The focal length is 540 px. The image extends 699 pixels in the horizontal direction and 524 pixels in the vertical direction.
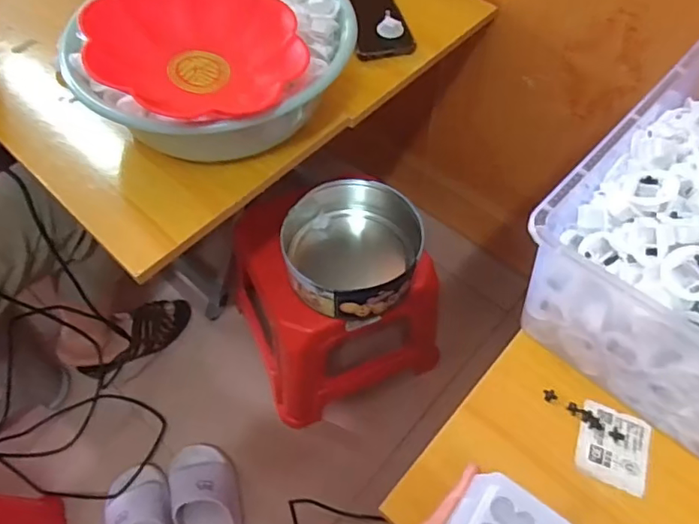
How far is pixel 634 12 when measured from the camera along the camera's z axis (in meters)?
0.641

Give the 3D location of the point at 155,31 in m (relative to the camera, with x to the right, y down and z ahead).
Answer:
(-0.199, -0.236, 0.535)

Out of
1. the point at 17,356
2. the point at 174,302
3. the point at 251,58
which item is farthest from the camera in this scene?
the point at 174,302

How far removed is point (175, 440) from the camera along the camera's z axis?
2.995ft

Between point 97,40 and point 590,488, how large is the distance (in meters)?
0.560

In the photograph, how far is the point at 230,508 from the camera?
2.718 ft

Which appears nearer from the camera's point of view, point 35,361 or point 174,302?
point 35,361

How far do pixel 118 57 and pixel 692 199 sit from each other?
19.49 inches

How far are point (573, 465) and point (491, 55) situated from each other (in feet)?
1.999

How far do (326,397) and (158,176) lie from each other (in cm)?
46.8

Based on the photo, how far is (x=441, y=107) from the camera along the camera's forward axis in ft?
3.149

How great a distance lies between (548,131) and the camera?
806mm

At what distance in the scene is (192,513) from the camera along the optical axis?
0.811 meters

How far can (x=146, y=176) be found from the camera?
0.598m

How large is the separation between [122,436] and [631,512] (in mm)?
767

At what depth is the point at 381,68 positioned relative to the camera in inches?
26.41

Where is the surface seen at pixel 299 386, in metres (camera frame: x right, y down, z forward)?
(-0.078, 0.191, 0.835)

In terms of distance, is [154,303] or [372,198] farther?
[154,303]

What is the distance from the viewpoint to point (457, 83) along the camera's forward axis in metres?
0.898

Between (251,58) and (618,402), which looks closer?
(618,402)

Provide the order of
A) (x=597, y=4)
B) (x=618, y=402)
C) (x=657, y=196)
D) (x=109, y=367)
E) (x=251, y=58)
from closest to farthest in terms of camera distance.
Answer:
1. (x=657, y=196)
2. (x=618, y=402)
3. (x=251, y=58)
4. (x=597, y=4)
5. (x=109, y=367)

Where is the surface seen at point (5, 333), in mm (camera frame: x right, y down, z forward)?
(-517, 108, 785)
